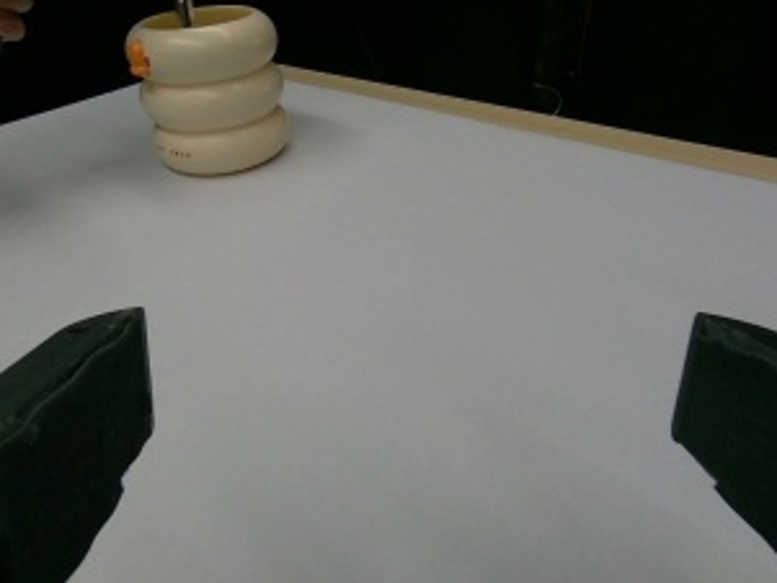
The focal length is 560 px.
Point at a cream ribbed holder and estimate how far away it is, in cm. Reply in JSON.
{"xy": [205, 70], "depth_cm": 36.1}
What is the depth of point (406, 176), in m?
0.384
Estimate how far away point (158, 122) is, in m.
0.390
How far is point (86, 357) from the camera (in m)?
0.072
